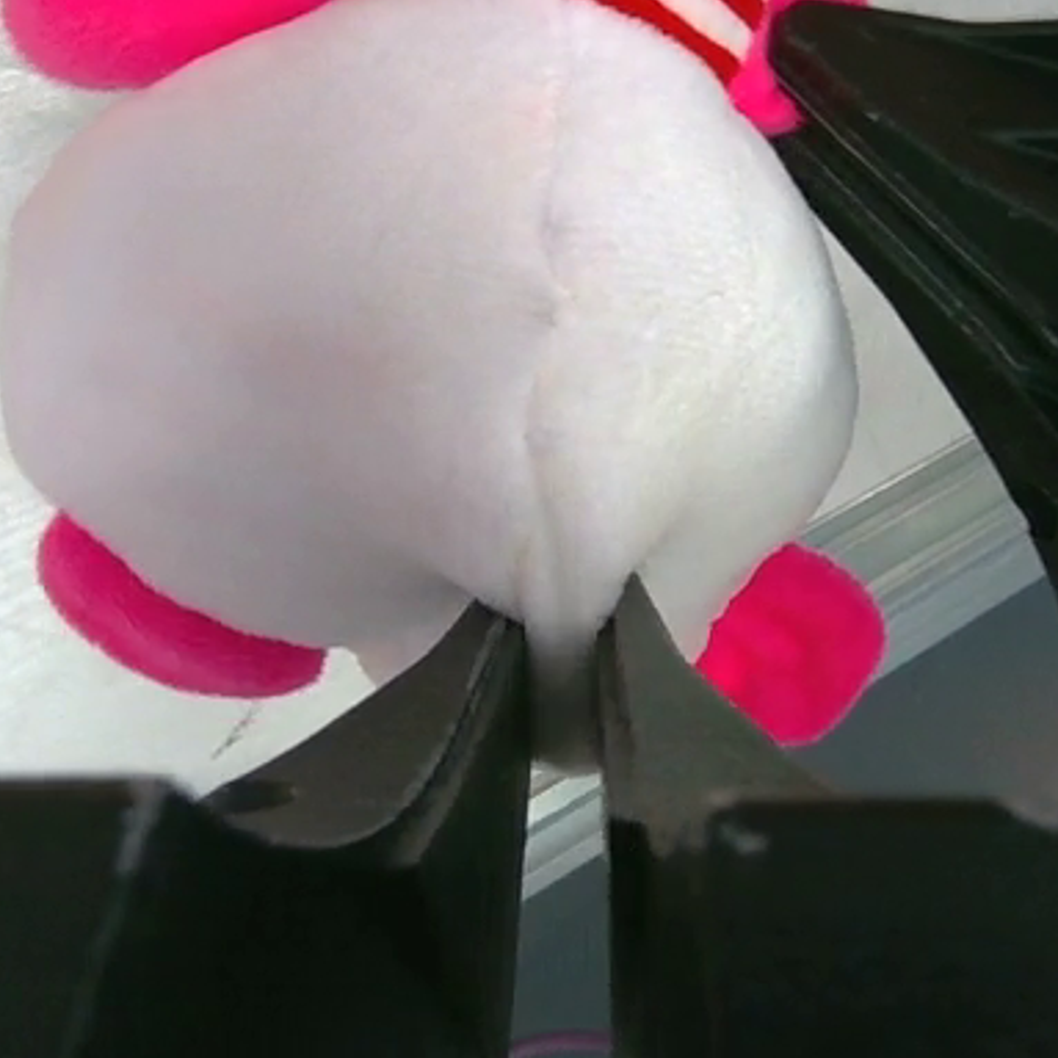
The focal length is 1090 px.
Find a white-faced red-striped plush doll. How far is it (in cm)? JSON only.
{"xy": [426, 302], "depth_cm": 11.7}
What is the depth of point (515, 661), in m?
0.115
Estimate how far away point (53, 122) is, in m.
0.288
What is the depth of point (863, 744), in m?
0.485
